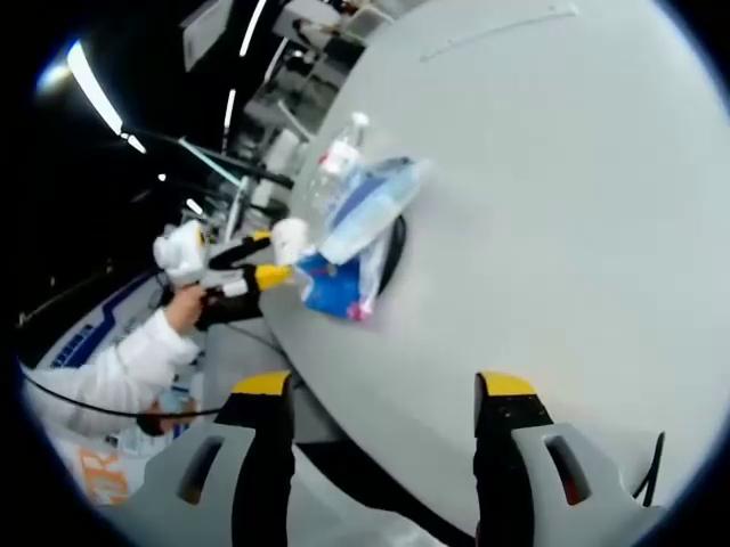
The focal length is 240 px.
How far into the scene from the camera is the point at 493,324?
145 millimetres

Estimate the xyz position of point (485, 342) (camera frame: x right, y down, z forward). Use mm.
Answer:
(72, 51, 145)

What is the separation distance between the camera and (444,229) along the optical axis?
0.199m

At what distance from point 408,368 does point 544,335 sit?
0.369ft

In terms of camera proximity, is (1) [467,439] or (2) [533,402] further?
(1) [467,439]

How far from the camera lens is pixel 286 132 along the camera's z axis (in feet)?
5.805

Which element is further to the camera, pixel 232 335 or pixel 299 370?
pixel 232 335

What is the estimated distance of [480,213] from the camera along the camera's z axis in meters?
0.173

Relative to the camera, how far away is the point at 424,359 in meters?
0.179

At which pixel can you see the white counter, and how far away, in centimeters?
[548,205], 13.0 centimeters

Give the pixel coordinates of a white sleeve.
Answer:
[108, 370]

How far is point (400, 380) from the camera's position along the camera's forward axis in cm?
19.1

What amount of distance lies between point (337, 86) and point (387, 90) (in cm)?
405.7

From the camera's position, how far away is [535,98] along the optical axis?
143 millimetres

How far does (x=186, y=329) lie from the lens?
0.908ft

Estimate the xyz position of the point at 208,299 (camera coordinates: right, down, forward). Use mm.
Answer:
(-241, 46, 280)

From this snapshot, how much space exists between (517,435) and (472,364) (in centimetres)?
9.9

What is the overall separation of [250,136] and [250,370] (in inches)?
192.32
